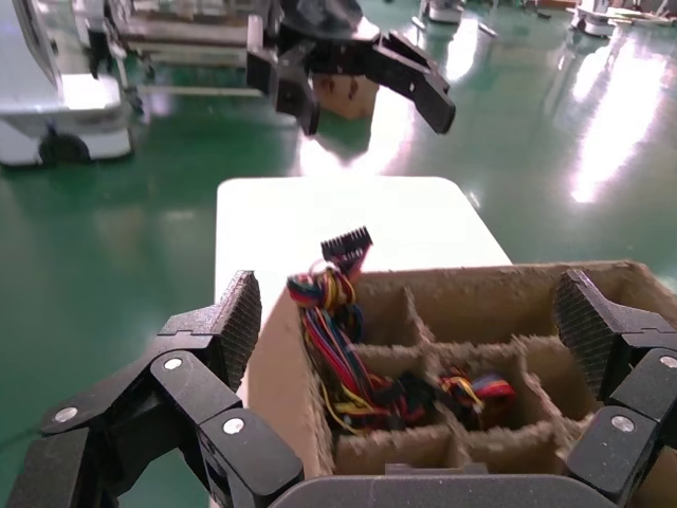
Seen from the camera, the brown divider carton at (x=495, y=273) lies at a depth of 1.6 ft.
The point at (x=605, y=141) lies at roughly 10.3 ft from the camera.
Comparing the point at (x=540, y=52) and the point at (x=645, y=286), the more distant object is the point at (x=540, y=52).
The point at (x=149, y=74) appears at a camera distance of 10.2 ft.
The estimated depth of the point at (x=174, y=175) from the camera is 7.6 ft.
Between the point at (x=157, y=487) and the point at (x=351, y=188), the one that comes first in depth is the point at (x=351, y=188).
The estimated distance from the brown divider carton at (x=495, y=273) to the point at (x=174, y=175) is 7.0 ft.
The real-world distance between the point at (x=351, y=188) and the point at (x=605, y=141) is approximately 9.4 ft.
